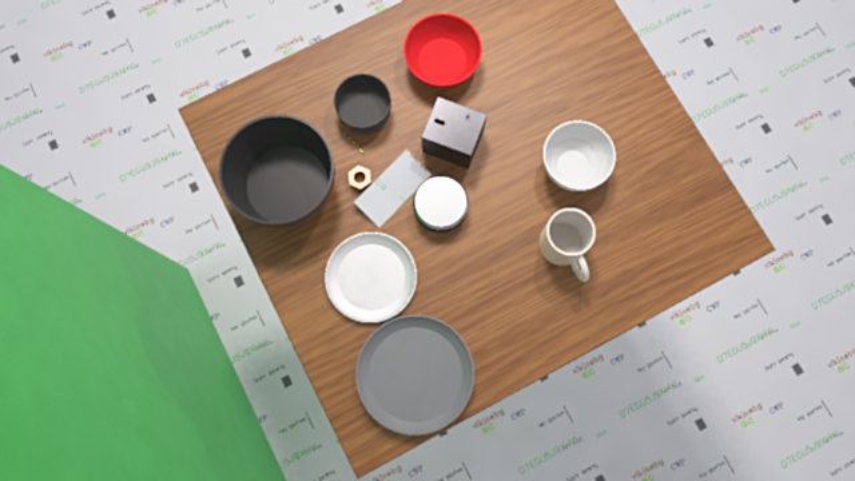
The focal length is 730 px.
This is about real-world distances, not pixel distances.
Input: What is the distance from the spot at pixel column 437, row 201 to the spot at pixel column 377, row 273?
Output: 5.7 in
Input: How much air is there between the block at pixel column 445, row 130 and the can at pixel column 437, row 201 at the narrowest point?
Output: 1.3 in
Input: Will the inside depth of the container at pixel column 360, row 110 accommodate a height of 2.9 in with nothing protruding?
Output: nope
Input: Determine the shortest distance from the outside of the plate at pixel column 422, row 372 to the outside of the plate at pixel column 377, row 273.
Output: 0.3 in
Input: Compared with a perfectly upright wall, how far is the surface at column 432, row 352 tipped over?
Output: 90 degrees
